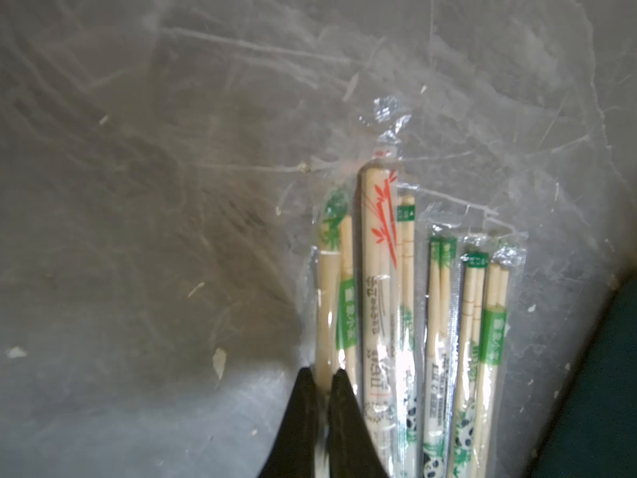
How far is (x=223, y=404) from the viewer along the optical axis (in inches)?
4.09

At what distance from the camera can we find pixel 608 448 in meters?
0.144

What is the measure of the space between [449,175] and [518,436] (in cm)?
15.7

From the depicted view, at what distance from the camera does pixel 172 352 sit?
9.5 cm

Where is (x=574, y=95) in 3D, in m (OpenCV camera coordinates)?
(0.132, -0.070, 0.137)

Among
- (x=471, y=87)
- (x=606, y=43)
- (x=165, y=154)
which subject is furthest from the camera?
(x=606, y=43)

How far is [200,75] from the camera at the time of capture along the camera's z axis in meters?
0.085

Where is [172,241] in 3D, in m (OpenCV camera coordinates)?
(-0.049, 0.001, 0.090)

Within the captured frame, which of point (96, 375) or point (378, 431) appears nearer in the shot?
point (96, 375)

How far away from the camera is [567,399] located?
0.567ft

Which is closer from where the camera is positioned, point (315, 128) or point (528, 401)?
point (315, 128)

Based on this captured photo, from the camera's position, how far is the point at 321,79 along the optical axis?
97 millimetres

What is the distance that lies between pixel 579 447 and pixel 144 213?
24.6 cm

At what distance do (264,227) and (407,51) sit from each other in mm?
87

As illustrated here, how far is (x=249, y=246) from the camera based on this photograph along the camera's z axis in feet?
0.322

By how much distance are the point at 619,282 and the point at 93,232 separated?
0.916 feet

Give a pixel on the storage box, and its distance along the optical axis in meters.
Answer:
(632, 372), 0.147 meters

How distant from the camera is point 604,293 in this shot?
0.554 ft
